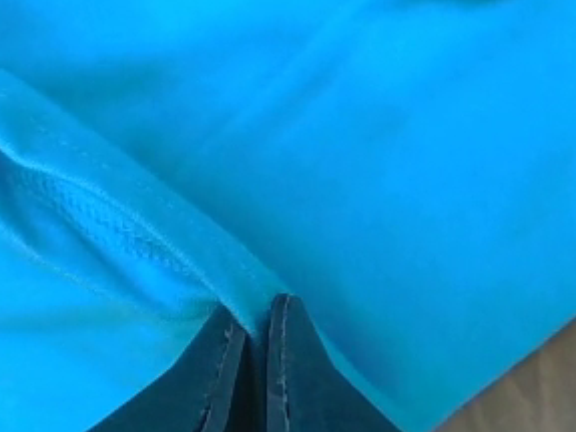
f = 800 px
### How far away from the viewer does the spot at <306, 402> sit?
About 3.7 inches.

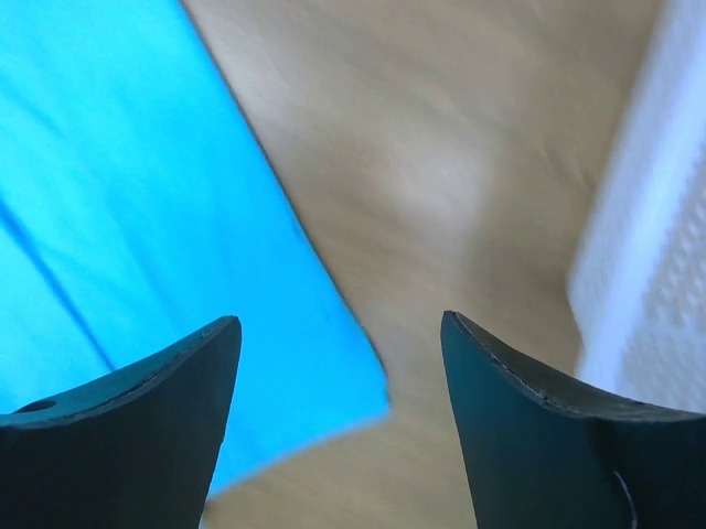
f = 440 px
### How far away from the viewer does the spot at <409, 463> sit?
About 11.0 inches.

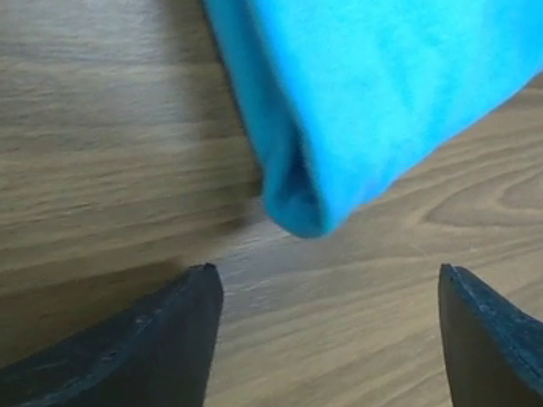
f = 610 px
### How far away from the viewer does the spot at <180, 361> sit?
About 5.0 inches.

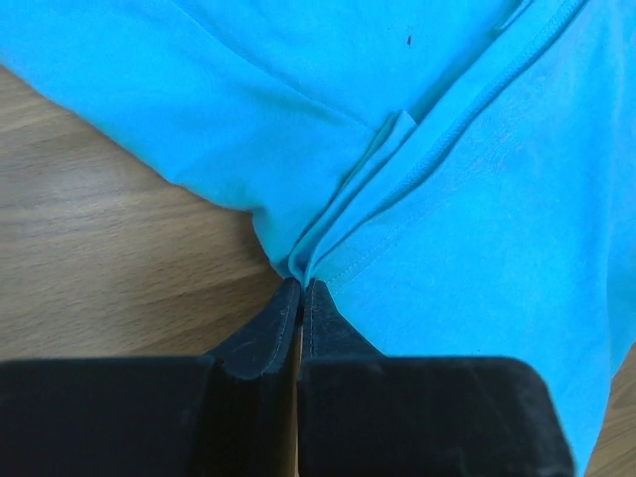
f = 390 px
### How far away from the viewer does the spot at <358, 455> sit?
About 1.1 inches.

